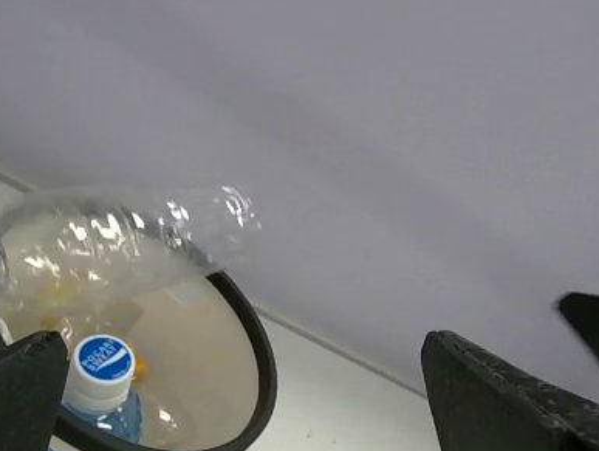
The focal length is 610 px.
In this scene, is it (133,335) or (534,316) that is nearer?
(133,335)

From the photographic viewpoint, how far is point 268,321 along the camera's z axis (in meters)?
0.879

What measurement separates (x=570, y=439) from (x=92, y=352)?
0.771ft

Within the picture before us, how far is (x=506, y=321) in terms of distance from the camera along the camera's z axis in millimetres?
1011

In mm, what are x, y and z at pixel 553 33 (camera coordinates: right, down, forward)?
(301, -227, 756)

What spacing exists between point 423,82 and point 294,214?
23.9 centimetres

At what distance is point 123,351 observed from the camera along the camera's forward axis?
28.0cm

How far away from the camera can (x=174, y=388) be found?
1.378ft

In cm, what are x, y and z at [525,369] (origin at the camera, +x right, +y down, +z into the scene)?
(40.2, 25.7, 108.0)

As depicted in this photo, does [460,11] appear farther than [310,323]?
No

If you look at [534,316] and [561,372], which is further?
[561,372]

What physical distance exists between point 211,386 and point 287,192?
1.501ft

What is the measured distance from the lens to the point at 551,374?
43.14 inches

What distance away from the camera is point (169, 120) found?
29.81 inches

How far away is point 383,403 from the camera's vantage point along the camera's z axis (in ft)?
3.013

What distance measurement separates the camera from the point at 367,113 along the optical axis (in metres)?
0.784

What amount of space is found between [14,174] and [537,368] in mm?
911

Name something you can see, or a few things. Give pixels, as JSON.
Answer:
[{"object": "bottle", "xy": [99, 242]}]
